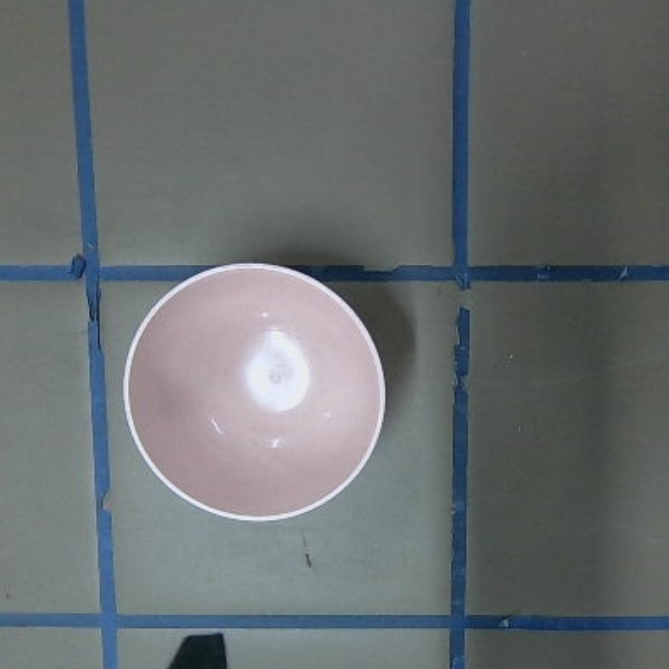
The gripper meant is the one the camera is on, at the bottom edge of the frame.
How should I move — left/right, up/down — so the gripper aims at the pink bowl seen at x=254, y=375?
Left: 10.8 centimetres, up: 1.7 centimetres.

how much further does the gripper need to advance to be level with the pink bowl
35.4 centimetres.

